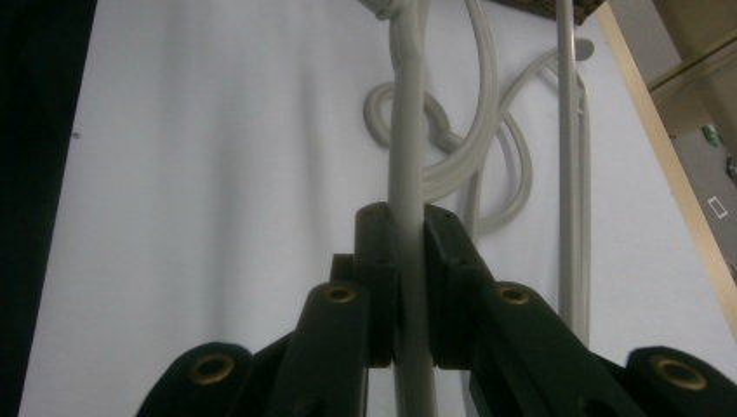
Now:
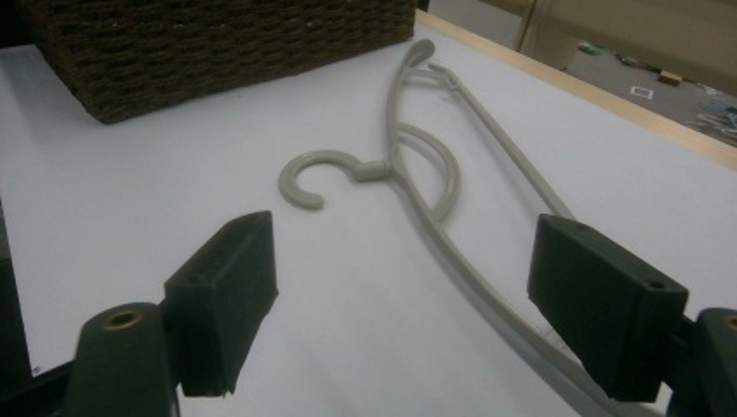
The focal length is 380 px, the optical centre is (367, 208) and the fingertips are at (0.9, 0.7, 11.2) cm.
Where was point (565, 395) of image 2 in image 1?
out of view
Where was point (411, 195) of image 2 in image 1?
[472, 188]
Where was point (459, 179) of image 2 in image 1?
[521, 206]
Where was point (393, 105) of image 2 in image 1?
[515, 91]
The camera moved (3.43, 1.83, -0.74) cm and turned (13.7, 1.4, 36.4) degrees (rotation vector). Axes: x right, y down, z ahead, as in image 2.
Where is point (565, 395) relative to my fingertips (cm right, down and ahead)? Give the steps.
Match in image 1: out of view, so can't triangulate
Depth by eye: about 18.8 cm
Right of the camera: about 9.9 cm
Down from the camera: about 9.4 cm
From the fingertips = (right, down, depth) - fingertips = (9.9, 9.4, 18.8) - (0.9, 0.7, 11.2) = (9.0, 8.7, 7.6) cm
Between the fingers? no
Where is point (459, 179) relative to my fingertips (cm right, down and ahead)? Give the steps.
Match in image 1: (521, 206)
Lens distortion: small
Corrected for the turn = (521, 206) rotated by (-13.7, -1.4, -36.4) degrees = (507, 203)
Disparity in x = 507 - 459 = 48 px
Pixels from centre = 507 - 367 = 140 px
Depth = (focal length * move right - pixels from centre * move ahead) / disparity = (380 * 3.43 - 140 * (-0.74)) / 48 = (1303.4 - (-103.6)) / 48 = 1407 / 48 = 29.3 cm
Right of the camera = (x - centre x) * depth / focal length = (459 - 367) * 29.3 / 380 = 7.1 cm
Down from the camera = (y - centre y) * depth / focal length = (179 - 208) * 29.3 / 380 = -2.2 cm
From the fingertips = (right, down, depth) - fingertips = (7.1, -2.2, 29.3) - (0.9, 0.7, 11.2) = (6.2, -2.9, 18.1) cm
Between the fingers? no
